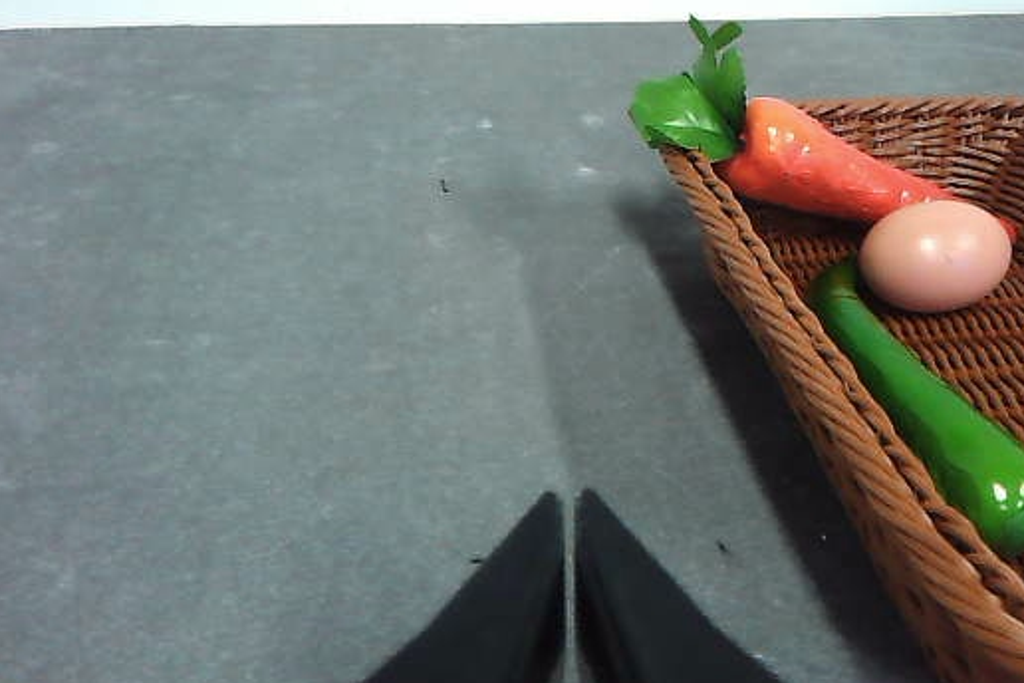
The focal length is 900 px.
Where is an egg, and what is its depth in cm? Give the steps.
Position in the image: (933, 257)
Endpoints: (860, 256), (1011, 256)
Size in the image = 1011 - 860 = 151 px
Actual size ≈ 5.7 cm
Distance from the camera = focal length × actual size / size in the image = 900 × 5.7 / 151 = 34.0 cm
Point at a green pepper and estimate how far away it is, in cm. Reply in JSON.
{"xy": [985, 471], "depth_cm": 24.6}
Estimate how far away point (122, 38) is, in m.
0.678
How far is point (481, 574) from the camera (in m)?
0.096
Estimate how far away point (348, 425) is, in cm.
31.8
